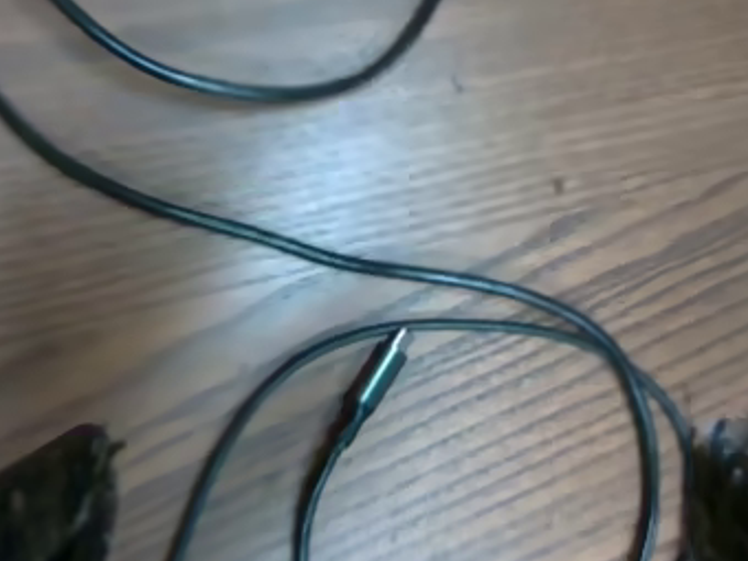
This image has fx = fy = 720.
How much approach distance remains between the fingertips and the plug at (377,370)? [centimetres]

12.2 cm

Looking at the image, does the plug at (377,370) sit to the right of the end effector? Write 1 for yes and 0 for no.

0

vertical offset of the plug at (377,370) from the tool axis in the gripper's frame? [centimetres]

down by 7.9 cm

